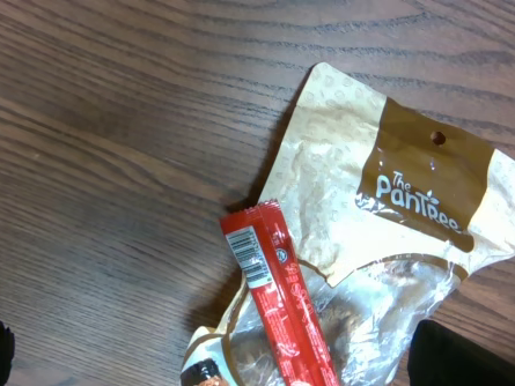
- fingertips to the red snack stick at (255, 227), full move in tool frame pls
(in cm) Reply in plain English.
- Move the gripper 2.8 cm right, 2.5 cm down and 10.5 cm forward.
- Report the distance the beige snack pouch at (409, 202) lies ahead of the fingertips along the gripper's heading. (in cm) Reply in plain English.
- About 10.4 cm along the axis.
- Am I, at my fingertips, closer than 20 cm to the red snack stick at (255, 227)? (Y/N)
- Y
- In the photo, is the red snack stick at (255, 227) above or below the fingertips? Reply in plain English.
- The red snack stick at (255, 227) appears above the fingertips in the photo.
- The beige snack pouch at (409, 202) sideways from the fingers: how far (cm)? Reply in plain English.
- About 10.7 cm right, I think.
